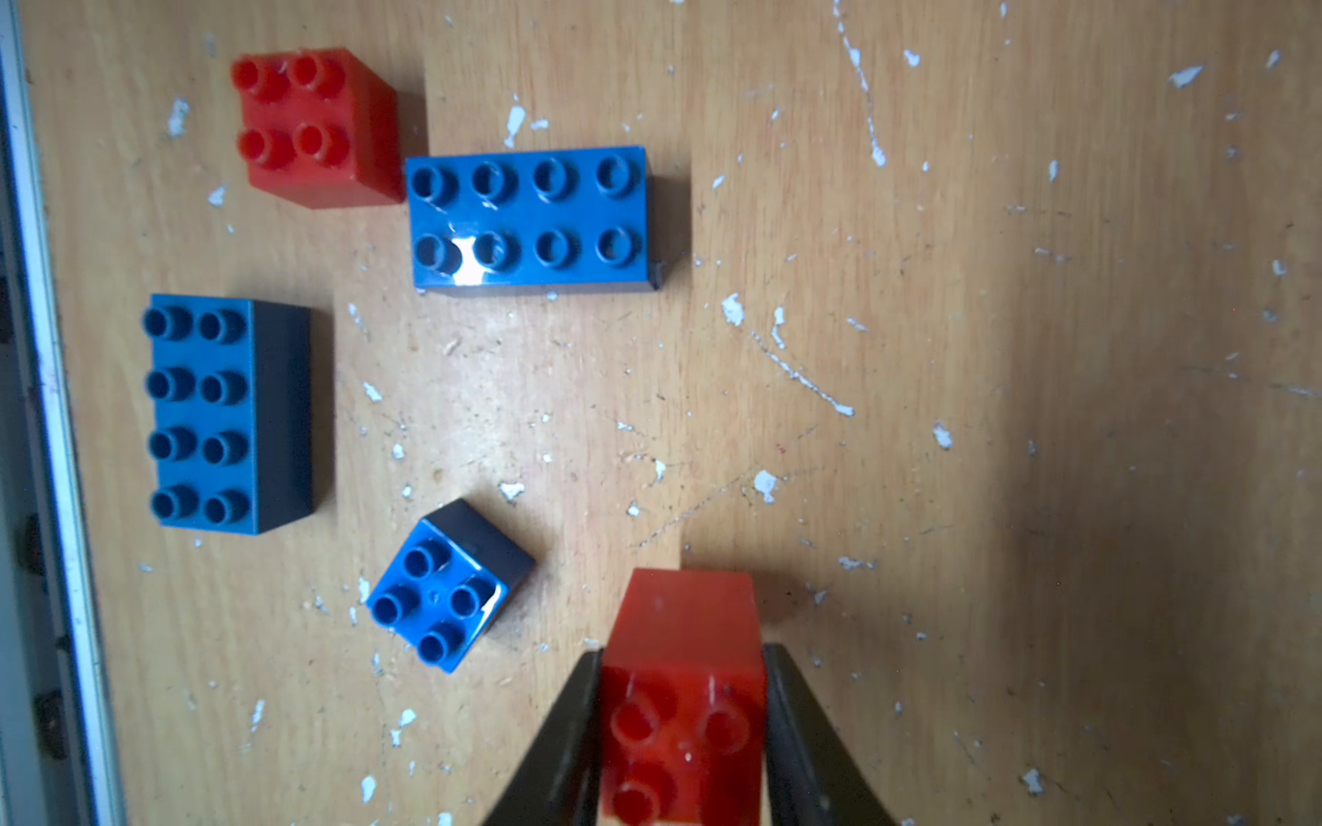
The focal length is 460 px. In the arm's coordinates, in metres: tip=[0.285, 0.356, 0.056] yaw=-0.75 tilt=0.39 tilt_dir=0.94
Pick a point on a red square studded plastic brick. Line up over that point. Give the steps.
Red square studded plastic brick: pixel (679, 723)
Going straight down, the gripper lands at: (672, 673)
Error right in the image ≈ 0.001 m
Error up in the image ≈ -0.001 m
Image right, in the arm's axes = (cos(yaw), sin(yaw)) = (cos(-0.75), sin(-0.75)) = (0.732, -0.682)
Image up, in the arm's axes = (-sin(yaw), cos(yaw)) = (0.682, 0.732)
Move = error right × image right + error up × image up = 0.001 × (0.732, -0.682) + (-0.001) × (0.682, 0.732) = (0.000, -0.001) m
New position = tip + move = (0.285, 0.356) + (0.000, -0.001) = (0.285, 0.355) m
Distance to move = √(0.000² + (-0.001)²) = 0.001 m
Lined up to begin with (within 0.02 m)? 0.001 < 0.02, so yes
